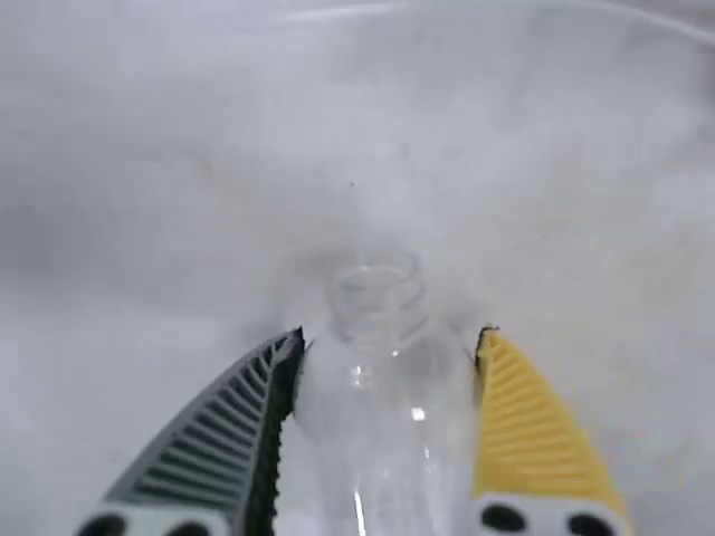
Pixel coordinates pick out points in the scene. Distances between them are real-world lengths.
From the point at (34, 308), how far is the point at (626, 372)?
~0.154 metres

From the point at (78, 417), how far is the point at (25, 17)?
~0.102 metres

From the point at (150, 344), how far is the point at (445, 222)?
~0.081 metres

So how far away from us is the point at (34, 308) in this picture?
~0.126 metres

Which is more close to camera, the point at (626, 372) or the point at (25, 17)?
The point at (25, 17)

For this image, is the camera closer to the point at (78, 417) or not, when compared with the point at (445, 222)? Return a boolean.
False

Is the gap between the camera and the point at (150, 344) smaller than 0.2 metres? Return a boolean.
True

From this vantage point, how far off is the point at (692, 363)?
~0.135 metres

